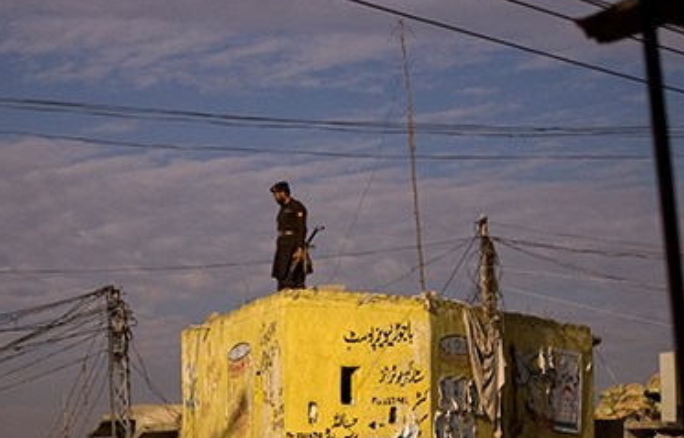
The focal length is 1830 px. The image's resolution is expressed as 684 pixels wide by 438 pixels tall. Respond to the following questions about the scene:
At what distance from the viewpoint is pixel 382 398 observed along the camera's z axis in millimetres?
27958

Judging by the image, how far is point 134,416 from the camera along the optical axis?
3766 centimetres

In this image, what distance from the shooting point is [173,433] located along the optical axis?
34.2 metres

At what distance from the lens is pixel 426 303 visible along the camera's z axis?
2803cm

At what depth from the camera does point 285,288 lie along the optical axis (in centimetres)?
2950

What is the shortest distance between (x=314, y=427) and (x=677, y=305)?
2382cm

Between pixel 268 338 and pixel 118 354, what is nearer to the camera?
pixel 268 338

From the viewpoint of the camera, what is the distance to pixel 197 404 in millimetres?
30913

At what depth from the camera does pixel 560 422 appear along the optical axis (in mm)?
30292

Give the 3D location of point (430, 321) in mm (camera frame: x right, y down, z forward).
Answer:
(1345, 1572, 27996)

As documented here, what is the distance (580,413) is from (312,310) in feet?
17.8

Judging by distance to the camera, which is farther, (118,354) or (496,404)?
(118,354)

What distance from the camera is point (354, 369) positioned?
28221 mm

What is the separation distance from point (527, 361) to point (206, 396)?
17.6ft

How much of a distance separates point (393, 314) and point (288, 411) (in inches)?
86.4

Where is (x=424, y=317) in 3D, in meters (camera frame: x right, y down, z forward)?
(1.26, 1.52, 28.00)

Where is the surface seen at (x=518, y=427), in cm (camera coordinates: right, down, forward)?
(282, 335, 2934)

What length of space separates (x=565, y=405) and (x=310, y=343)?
195 inches

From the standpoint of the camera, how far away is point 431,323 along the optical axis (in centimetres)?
2800

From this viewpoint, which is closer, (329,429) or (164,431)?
(329,429)

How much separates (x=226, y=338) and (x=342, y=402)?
270 cm
